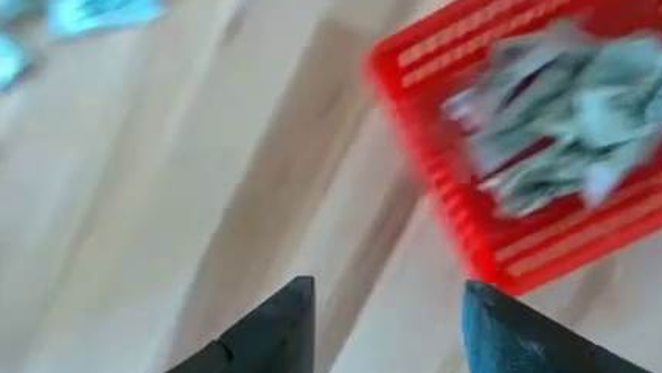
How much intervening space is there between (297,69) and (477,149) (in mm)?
101

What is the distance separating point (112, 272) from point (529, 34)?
245 millimetres

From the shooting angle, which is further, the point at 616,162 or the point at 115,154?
the point at 115,154

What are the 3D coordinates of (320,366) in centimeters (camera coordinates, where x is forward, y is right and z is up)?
(25.9, -0.5, -9.4)

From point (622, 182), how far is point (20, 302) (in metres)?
0.32

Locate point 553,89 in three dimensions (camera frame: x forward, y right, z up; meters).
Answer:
(0.222, 0.099, 0.043)

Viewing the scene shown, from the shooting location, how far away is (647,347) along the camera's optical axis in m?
0.24

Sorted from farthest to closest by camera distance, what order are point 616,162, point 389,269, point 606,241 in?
point 389,269 > point 616,162 > point 606,241

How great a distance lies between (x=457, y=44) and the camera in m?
0.22

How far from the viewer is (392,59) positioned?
0.677ft

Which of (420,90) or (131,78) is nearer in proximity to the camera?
(420,90)

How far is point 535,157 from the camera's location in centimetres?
23.2

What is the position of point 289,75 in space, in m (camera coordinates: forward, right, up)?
(0.268, -0.021, 0.058)

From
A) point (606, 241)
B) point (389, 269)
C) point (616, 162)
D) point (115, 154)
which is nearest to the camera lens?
point (606, 241)

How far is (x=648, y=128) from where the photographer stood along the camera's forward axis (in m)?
0.21

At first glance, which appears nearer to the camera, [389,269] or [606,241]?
[606,241]

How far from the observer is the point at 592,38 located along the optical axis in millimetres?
237

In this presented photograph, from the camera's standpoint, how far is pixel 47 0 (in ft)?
0.93

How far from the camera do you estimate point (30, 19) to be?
0.29 metres

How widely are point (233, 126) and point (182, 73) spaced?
0.04m

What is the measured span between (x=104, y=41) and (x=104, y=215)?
94 millimetres

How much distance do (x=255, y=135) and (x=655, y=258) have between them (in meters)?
0.21

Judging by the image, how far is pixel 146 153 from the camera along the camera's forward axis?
0.28 meters
